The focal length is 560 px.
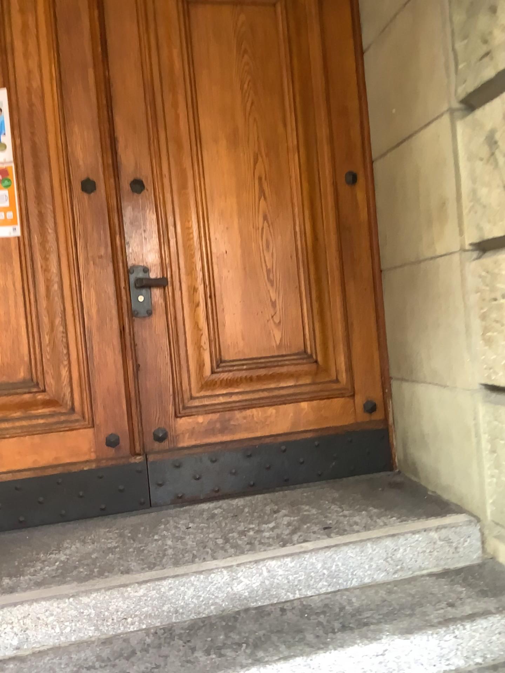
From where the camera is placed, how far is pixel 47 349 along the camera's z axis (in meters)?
2.35

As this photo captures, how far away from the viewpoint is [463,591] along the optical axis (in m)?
1.85

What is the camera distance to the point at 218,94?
2521mm

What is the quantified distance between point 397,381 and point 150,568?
1.37 metres

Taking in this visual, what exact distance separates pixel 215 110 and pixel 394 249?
102cm

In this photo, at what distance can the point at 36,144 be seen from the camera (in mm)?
2344

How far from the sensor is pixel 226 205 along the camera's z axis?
8.30 feet

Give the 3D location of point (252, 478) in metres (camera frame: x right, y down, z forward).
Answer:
(0.01, 0.68, 2.53)

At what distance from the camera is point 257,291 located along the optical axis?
2559 mm

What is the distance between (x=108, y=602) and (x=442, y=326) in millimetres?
1537

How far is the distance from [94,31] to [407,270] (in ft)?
5.57

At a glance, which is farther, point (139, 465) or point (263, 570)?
point (139, 465)

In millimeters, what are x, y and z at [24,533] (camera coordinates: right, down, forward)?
(-907, 815, 2229)

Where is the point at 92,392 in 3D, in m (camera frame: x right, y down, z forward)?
(-0.68, 0.27, 2.40)

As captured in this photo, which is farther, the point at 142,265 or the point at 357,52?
the point at 357,52

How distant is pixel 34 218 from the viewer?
2.34 metres

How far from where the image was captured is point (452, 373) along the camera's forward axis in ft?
6.97

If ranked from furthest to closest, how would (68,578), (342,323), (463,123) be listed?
(342,323) > (463,123) > (68,578)

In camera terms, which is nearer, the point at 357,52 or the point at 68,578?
the point at 68,578

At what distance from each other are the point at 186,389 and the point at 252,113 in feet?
4.23

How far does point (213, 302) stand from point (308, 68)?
1182 mm

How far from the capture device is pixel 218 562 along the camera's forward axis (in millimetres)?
1870

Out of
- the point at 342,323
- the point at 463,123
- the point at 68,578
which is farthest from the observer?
the point at 342,323
